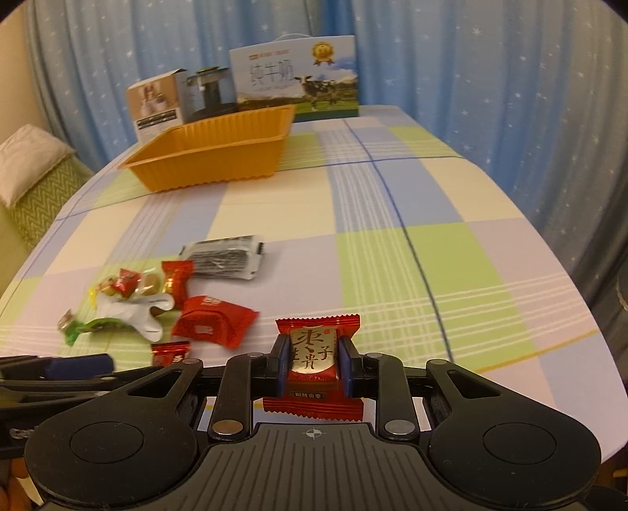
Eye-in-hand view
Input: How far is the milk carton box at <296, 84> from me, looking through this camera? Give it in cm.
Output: 55.0 cm
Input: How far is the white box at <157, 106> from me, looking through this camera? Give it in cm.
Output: 54.1 cm
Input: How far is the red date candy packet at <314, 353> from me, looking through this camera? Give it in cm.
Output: 12.7 cm
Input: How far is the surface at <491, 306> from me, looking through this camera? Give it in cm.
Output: 21.2 cm
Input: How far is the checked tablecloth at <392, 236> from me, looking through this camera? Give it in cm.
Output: 29.0 cm
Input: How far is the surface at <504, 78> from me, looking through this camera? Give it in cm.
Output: 55.4 cm
